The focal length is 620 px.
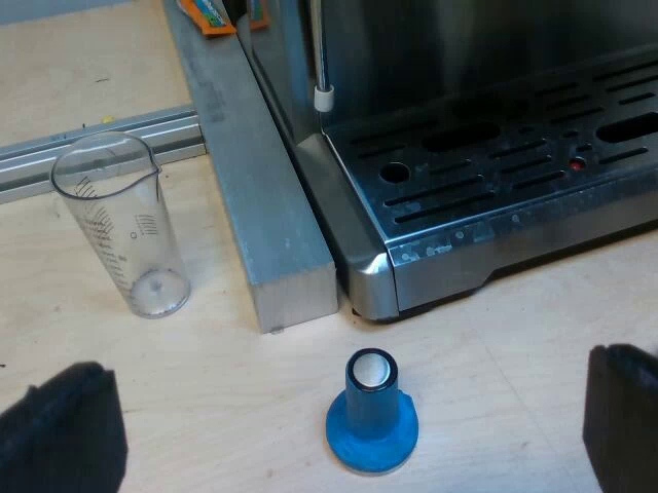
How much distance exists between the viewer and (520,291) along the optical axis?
40.8cm

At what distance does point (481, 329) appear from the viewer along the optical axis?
0.39 m

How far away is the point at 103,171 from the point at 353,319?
0.577 feet

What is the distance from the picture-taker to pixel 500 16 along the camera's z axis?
1.378 ft

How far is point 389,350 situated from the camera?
38.3 cm

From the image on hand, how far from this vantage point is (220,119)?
457 millimetres

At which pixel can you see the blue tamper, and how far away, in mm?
(371, 417), 309 mm

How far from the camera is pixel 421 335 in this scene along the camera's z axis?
39.0 centimetres

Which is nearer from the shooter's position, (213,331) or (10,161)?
(213,331)

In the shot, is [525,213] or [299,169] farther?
[299,169]

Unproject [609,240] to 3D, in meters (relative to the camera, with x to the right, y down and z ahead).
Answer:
(0.187, -0.015, 0.432)

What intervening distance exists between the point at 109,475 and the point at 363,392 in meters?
0.19

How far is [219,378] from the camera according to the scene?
377mm

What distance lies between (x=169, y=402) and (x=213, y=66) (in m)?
0.28

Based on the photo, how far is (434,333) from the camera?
39.0 cm

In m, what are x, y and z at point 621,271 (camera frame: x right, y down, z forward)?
(0.188, 0.006, 0.415)

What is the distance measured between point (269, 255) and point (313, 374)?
7.6 centimetres
